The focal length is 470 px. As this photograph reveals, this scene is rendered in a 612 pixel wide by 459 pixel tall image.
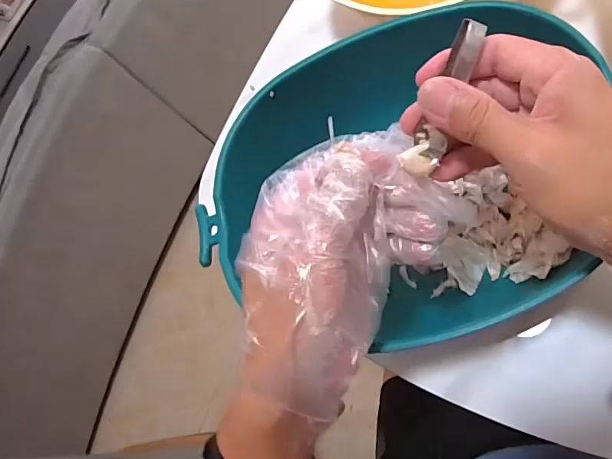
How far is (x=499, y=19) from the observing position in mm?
307

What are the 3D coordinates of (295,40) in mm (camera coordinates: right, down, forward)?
(-18, -227, 543)

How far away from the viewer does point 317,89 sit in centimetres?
37.2

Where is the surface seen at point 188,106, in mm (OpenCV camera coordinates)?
(-323, -318, 1212)

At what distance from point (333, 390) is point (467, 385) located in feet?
0.528

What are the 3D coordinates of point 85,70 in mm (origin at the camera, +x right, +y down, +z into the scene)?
(-559, -365, 1025)

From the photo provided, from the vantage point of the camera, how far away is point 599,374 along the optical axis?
1.032ft

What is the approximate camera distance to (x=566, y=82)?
18.3 centimetres

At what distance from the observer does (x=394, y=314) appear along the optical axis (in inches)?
14.88

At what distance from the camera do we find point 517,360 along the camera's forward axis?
34.9cm

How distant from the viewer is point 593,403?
12.17 inches

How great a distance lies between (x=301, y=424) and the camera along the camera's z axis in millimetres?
257

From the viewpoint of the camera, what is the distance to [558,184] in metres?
0.179
